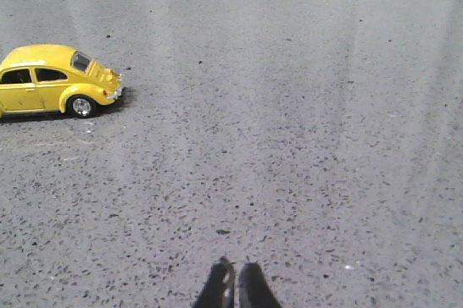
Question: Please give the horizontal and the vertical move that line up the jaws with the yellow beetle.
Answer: 123 millimeters left, 37 millimeters up

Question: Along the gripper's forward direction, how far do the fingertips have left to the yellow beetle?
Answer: 180 millimeters

